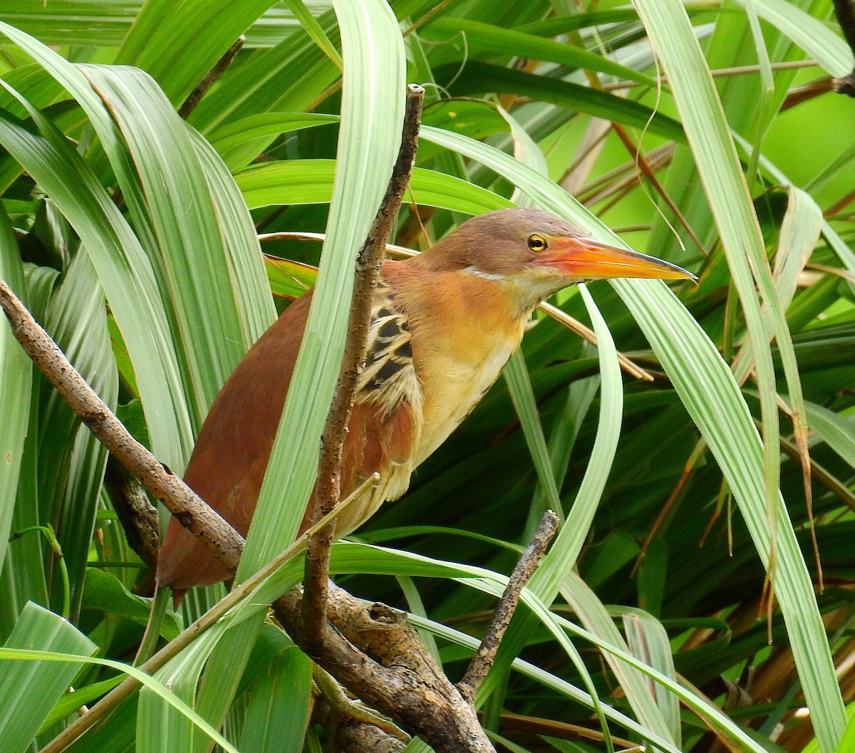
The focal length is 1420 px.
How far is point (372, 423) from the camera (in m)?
0.500
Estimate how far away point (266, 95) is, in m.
0.563
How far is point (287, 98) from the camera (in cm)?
56.6
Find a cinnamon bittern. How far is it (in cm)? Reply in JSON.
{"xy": [401, 371], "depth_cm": 50.8}
